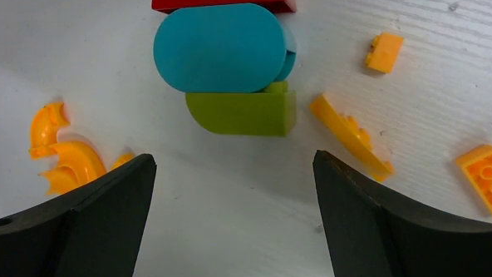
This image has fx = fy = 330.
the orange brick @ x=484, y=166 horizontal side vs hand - Right
